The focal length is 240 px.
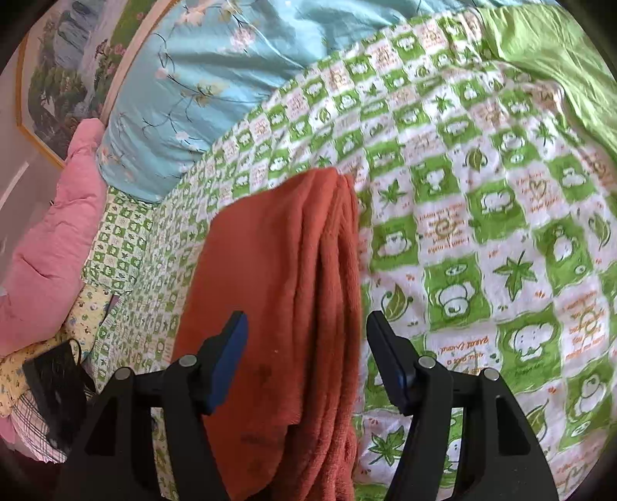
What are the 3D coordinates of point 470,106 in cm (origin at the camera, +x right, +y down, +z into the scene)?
(16.1, -14.4, 15.6)

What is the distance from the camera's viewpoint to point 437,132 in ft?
0.571

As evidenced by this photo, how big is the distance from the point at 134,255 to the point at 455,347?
0.850 metres

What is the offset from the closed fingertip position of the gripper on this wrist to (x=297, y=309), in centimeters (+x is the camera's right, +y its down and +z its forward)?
(-0.6, -0.4, 0.5)

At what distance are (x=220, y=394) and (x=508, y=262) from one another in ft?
0.518

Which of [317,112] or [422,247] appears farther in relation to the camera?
[317,112]

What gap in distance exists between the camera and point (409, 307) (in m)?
0.134

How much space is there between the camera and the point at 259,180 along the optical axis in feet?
1.136

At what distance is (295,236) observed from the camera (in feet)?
0.544

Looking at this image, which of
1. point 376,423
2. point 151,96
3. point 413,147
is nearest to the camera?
point 376,423

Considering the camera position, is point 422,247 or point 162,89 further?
point 162,89

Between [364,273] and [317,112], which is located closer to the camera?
[364,273]

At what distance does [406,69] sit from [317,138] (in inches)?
6.45

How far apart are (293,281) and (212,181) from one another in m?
0.381

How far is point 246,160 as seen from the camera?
37.4 centimetres

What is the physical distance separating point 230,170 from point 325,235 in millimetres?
314

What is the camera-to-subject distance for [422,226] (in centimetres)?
15.3

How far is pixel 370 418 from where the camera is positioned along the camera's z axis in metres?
0.109

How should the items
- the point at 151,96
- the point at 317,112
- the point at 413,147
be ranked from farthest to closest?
1. the point at 151,96
2. the point at 317,112
3. the point at 413,147

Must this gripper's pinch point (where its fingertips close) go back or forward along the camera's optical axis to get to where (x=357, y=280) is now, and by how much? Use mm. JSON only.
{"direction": "forward", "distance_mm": 22}

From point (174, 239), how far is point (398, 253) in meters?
0.506

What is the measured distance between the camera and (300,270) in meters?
0.149

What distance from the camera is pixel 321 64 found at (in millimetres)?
274

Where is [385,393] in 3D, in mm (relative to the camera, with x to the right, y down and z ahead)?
(45, 80, 113)

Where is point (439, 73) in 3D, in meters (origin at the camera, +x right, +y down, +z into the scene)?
(0.164, -0.221, 0.192)

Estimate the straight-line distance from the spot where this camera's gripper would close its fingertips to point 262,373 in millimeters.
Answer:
44

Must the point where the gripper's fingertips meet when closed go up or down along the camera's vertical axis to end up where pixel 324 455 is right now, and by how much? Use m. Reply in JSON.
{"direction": "down", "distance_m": 0.069}
